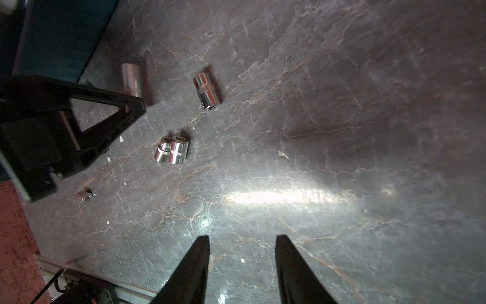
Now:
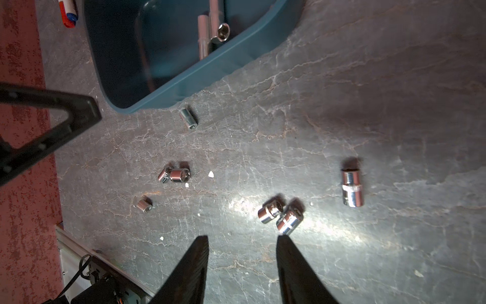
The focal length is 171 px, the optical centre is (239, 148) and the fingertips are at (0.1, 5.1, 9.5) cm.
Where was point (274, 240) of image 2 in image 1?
[180, 178]
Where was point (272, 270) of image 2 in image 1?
[188, 209]
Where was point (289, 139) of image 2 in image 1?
[160, 74]
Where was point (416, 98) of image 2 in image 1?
out of view
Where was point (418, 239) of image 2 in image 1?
[270, 120]
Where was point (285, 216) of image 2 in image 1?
[171, 146]
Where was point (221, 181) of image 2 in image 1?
[129, 141]
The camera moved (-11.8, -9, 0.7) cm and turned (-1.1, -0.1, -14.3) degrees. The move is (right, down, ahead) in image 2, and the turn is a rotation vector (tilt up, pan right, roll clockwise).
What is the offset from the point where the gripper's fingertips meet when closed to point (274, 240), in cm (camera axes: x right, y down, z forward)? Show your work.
Same point in image 1: (180, 178)
Lens distortion: small
Corrected for the turn = (180, 178) rotated by (1.1, 0.1, 14.3) degrees = (175, 159)
Disparity in x = 175 - 274 = -99 px
Pixels from centre = 175 - 239 = -64 px
Depth = (focal length * move right - pixels from centre * move ahead) / disparity = (171 * (-11.8) - (-64) * 0.7) / (-99) = (-2017.8 - (-44.8)) / (-99) = -1973 / (-99) = 19.9 cm
Right of the camera ≈ 4.0 cm
Down from the camera ≈ 9.9 cm
From the fingertips = (right, down, depth) - fingertips = (4.0, 9.9, 19.9) - (0.1, 5.1, 9.5) = (3.9, 4.8, 10.4) cm
Between the fingers? no
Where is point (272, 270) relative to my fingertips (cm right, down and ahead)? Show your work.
Same point in image 1: (188, 209)
Lens distortion: small
Corrected for the turn = (188, 209) rotated by (1.1, 0.1, 14.3) degrees = (176, 191)
Disparity in x = 176 - 272 = -96 px
Pixels from centre = 176 - 239 = -63 px
Depth = (focal length * move right - pixels from centre * move ahead) / disparity = (171 * (-11.8) - (-63) * 0.7) / (-96) = (-2017.8 - (-44.1)) / (-96) = -1973.7 / (-96) = 20.6 cm
Right of the camera ≈ 4.0 cm
Down from the camera ≈ 13.7 cm
From the fingertips = (right, down, depth) - fingertips = (4.0, 13.7, 20.6) - (0.1, 5.1, 9.5) = (3.9, 8.6, 11.1) cm
Between the fingers? no
